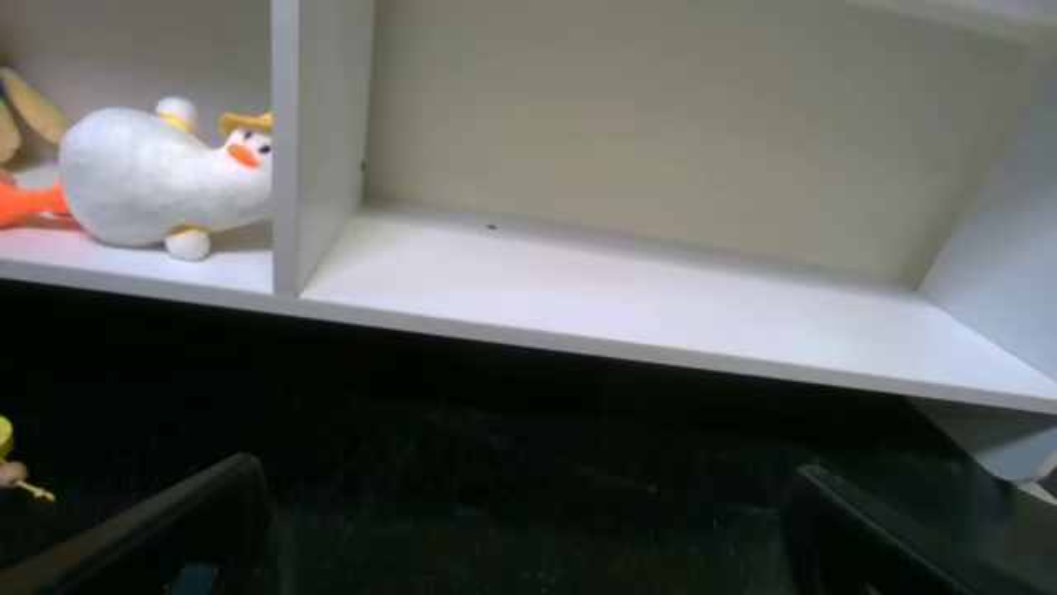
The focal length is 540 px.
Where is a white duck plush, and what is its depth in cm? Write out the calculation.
Pixel: (152, 189)
Endpoints: (126, 244), (150, 114)
Size in pixels = √((150 - 126)² + (244 - 114)²) = 132 px
True size ≈ 7.1 cm
Distance = focal length · true size / size in pixels = 540 · 7.1 / 132 = 29.0 cm
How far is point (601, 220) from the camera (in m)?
0.481
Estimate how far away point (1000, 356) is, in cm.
41.6
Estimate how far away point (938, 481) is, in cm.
38.9
